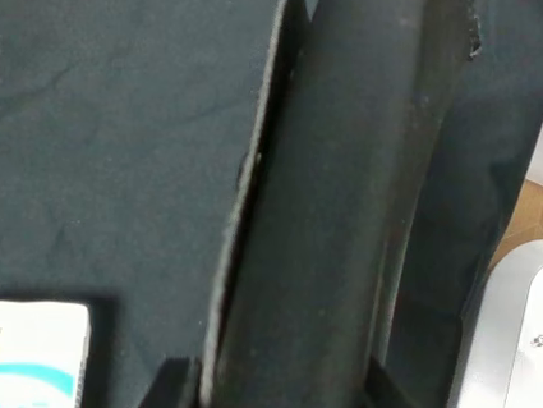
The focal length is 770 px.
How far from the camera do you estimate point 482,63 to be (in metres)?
0.461

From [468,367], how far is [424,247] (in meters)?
0.232

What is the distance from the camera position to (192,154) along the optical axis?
1.350 feet

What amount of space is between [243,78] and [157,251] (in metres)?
0.112

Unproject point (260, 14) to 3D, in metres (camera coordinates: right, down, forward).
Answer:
(-0.007, -0.109, 0.451)

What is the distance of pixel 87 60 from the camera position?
42.1 cm

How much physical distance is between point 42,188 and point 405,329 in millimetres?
198

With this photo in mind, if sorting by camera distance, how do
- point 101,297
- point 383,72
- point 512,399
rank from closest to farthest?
point 383,72 < point 101,297 < point 512,399

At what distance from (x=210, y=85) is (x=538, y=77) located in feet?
0.633

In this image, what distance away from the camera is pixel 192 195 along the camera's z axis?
404mm

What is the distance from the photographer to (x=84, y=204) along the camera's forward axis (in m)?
0.391

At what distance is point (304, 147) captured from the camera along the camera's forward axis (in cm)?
10.5

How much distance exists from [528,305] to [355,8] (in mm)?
547

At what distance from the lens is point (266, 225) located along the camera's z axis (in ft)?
0.332

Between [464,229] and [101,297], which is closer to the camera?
[101,297]

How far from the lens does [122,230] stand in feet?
1.278

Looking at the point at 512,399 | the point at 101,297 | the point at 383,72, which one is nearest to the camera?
the point at 383,72

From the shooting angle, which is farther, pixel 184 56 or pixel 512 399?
pixel 512 399

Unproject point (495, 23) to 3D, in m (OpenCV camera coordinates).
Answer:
(0.132, -0.107, 0.473)

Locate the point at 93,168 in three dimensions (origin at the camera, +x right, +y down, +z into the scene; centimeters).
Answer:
(-9.2, -1.9, 39.9)

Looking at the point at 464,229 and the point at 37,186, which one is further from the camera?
the point at 464,229

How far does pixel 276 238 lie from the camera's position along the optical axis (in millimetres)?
99

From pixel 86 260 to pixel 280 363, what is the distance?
30.5cm
